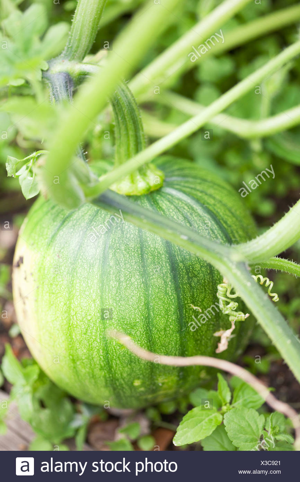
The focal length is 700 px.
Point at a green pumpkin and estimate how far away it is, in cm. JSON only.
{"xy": [126, 290], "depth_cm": 53.9}
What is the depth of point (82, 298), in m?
0.543
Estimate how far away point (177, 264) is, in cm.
54.8
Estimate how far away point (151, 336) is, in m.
0.544
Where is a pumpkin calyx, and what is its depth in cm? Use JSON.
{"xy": [131, 145], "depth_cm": 56.3}
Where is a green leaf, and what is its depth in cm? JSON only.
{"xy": [197, 425], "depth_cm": 52.1}
